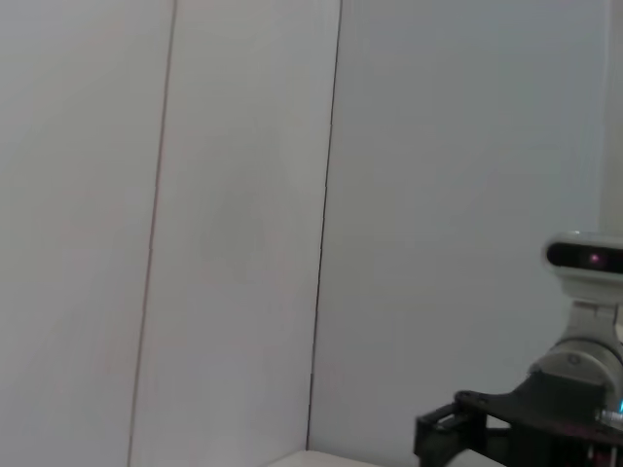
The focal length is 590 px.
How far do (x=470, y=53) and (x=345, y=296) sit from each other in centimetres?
39.2

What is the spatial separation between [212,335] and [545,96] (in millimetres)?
543

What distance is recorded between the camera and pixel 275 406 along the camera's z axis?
31.06 inches

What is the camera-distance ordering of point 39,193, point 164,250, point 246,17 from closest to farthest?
point 39,193, point 164,250, point 246,17

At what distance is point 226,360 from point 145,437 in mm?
138

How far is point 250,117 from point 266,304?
0.768ft

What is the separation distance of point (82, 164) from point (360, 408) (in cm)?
55.0

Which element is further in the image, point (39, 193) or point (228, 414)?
point (228, 414)

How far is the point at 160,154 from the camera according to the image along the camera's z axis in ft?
1.85

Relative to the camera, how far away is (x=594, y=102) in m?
0.79

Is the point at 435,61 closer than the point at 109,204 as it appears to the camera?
No

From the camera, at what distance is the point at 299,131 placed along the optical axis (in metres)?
0.81

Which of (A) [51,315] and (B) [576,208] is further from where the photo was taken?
(B) [576,208]

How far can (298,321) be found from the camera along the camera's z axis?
0.84 meters

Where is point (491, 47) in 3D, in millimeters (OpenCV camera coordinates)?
(261, -266, 839)

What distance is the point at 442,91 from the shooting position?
2.818 ft

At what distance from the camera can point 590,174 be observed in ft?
2.56

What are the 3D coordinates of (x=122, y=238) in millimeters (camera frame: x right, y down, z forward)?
(-161, 2, 524)

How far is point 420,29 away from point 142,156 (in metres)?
0.52

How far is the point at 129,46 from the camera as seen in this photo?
522mm

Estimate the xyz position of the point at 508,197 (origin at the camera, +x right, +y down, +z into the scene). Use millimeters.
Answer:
(278, -52, 813)

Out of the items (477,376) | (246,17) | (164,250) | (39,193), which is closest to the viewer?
(39,193)

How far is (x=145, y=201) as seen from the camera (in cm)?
54.8
